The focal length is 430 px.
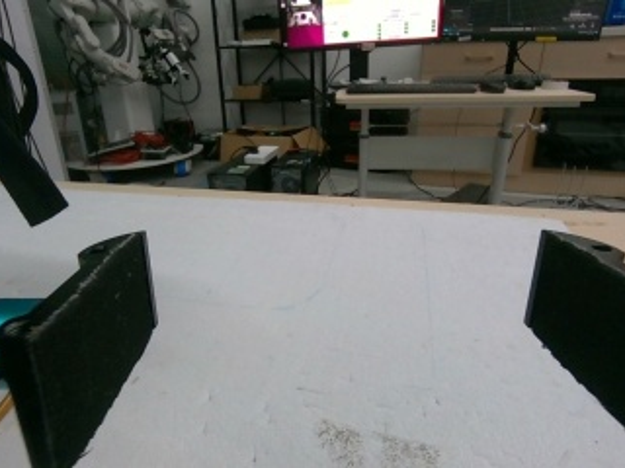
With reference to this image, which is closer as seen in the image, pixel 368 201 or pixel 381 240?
pixel 381 240

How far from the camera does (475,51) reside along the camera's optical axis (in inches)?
90.58

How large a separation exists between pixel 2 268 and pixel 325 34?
1590 mm

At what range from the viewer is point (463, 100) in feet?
4.501

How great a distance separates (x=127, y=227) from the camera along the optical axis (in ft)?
1.330

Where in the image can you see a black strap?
(6, 166)

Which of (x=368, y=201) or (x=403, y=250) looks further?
(x=368, y=201)

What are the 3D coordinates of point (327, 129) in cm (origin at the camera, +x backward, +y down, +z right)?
(-292.5, -71.8, 9.7)

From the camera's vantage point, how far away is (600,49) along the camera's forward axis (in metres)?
2.140

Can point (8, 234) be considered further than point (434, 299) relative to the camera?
Yes

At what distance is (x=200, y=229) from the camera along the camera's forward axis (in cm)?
39.5

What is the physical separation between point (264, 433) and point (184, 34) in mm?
3516

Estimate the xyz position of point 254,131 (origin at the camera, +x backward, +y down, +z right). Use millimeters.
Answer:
(-2903, -704, -398)

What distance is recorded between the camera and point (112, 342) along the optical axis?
0.243ft

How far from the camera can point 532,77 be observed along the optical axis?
1640 mm

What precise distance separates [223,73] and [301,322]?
3355 millimetres

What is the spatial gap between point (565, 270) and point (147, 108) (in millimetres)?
3409

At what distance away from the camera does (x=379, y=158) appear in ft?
6.198
